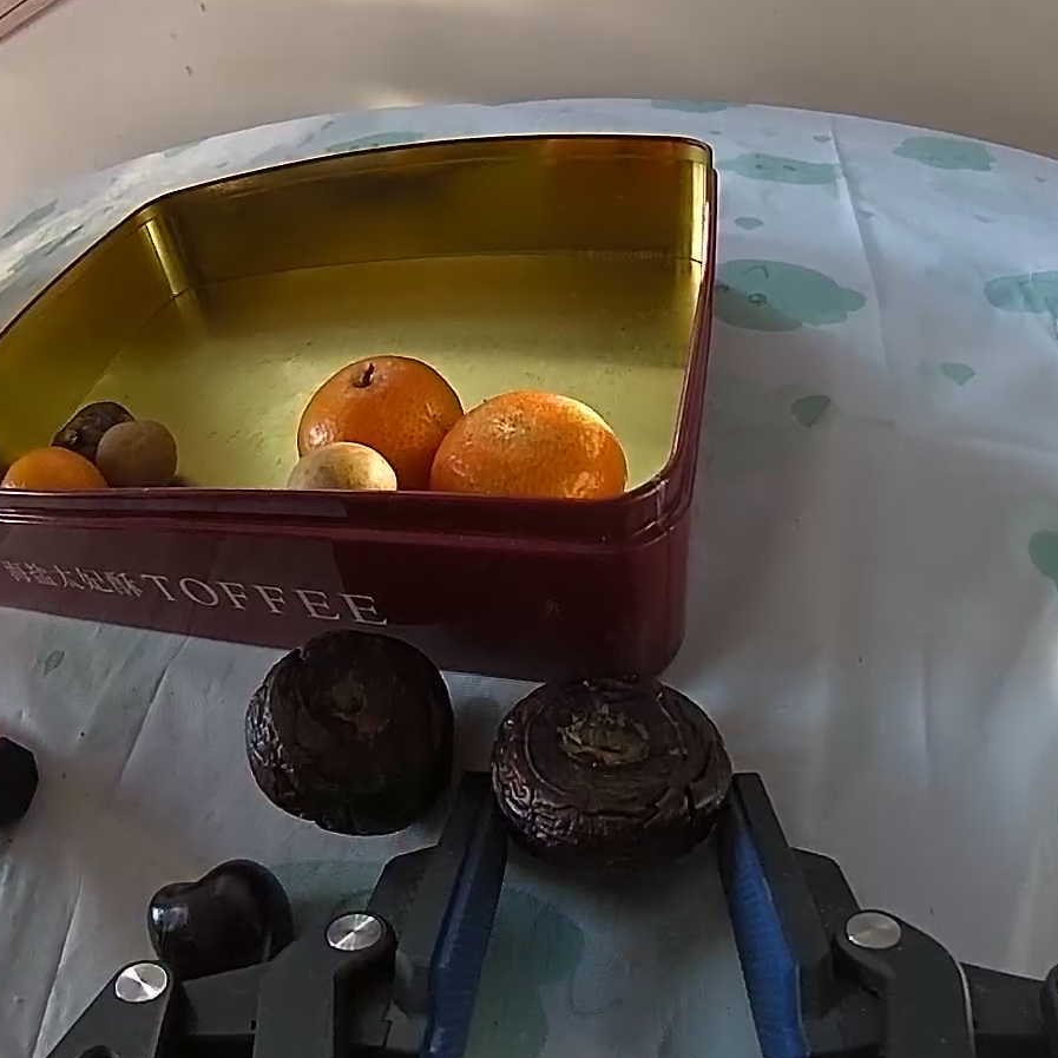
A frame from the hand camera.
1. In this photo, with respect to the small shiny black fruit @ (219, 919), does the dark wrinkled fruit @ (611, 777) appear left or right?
right
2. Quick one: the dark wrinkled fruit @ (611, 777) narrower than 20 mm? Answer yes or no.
no
